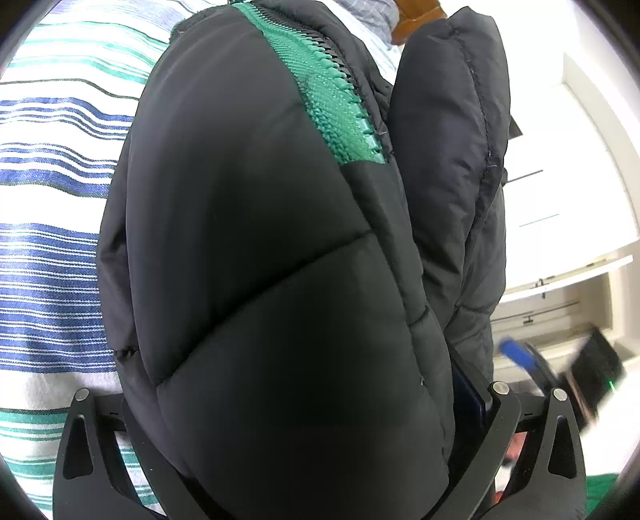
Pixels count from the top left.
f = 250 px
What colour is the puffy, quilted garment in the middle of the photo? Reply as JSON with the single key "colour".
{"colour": "black"}
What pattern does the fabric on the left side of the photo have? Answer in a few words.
Blue, green and white stripes
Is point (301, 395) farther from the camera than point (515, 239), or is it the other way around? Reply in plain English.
I think point (515, 239).
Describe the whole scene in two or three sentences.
A puffy black garment with a green zip fills the middle of the view, between the dark jaws of a gripper. Striped fabric lies to the left, and a pale room with some blurry objects can be seen to the right. The edges of the picture look curved, as if taken through a wide-angle lens.
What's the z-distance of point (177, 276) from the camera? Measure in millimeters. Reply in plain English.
Close to 53 mm.
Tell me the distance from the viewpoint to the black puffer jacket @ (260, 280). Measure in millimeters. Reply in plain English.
54 mm, roughly.
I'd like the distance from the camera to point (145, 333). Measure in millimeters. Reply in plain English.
Roughly 55 mm.
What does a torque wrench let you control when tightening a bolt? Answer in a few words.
How much turning force is applied
